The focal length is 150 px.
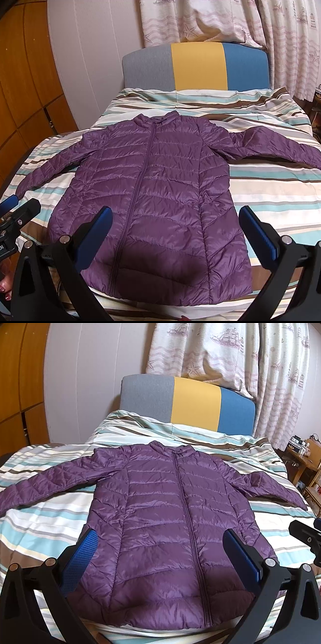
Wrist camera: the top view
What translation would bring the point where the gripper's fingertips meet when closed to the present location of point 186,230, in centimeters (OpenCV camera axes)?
(3.3, 9.0, 13.0)

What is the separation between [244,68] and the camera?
84.0 centimetres

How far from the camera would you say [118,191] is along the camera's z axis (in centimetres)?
34.7

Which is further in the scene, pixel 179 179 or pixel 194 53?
pixel 194 53

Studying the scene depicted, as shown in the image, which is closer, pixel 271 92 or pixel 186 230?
pixel 186 230

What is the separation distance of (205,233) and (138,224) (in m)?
0.129

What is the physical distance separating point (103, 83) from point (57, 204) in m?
1.398

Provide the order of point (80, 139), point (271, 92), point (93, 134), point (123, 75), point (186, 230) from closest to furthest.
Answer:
point (186, 230) → point (93, 134) → point (80, 139) → point (271, 92) → point (123, 75)

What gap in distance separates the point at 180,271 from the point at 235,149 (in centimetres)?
31.9

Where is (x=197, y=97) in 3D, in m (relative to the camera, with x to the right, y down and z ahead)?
(0.242, -0.428, 0.947)

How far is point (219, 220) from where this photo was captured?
0.863 feet

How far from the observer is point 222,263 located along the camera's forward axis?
193 mm

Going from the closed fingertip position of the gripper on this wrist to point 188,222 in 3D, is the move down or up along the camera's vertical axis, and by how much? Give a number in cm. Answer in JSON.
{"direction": "down", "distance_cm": 7.8}

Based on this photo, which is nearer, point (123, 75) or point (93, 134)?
point (93, 134)

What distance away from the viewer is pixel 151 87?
3.355 feet

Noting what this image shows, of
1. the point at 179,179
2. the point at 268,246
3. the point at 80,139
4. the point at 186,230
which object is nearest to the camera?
the point at 268,246

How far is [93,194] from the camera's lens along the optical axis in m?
0.354

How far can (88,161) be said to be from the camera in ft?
1.498

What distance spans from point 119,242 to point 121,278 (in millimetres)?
73

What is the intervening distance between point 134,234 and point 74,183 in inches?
10.24

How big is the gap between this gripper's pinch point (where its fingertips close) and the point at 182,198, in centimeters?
19.5

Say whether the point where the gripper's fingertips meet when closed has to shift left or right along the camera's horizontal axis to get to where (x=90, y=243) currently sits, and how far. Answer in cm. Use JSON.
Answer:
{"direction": "left", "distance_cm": 5.7}

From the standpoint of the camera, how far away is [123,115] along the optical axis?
76.3cm

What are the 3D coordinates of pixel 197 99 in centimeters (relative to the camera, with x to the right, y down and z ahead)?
(23.7, -41.3, 94.4)

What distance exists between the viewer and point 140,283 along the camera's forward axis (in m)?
0.181

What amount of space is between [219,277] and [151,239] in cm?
13.9

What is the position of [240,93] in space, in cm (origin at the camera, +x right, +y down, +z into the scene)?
(55.2, -48.6, 89.9)
